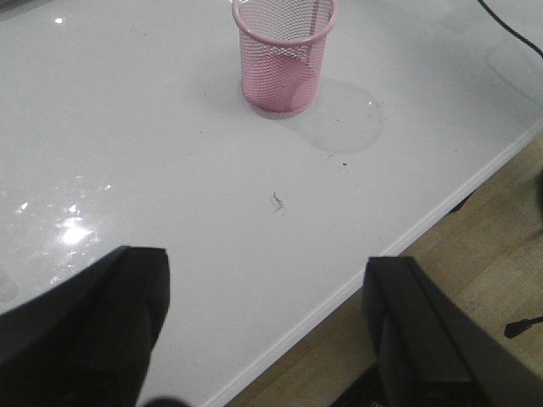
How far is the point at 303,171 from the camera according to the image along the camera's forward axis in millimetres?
387

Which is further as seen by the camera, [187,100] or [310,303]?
[187,100]

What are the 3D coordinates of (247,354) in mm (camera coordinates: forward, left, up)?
(310, 18, -124)

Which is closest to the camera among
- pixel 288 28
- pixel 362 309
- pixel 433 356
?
pixel 433 356

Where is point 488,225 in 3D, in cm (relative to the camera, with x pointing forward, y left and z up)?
(117.1, -60.0, -10.7)

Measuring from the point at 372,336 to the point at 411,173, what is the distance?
30.6 cm

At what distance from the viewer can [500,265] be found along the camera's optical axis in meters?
1.115

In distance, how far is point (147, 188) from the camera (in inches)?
14.71

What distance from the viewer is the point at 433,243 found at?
1.139 m

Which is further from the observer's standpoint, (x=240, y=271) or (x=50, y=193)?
(x=50, y=193)

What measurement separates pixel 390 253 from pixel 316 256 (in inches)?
2.46

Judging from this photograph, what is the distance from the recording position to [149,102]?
1.381 ft

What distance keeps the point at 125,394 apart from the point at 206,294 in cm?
25.2

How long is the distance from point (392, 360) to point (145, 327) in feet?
0.180

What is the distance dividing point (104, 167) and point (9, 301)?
5.13 inches

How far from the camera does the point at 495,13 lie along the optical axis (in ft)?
1.639

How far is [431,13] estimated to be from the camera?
0.497m

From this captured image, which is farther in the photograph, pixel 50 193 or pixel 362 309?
pixel 50 193

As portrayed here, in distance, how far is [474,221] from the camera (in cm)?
117.4

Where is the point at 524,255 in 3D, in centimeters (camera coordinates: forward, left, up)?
(112.9, -67.6, -18.5)

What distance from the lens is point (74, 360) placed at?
3.02 inches

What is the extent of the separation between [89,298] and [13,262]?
0.302 m

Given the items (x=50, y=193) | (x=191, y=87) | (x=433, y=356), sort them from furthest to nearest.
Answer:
(x=191, y=87)
(x=50, y=193)
(x=433, y=356)
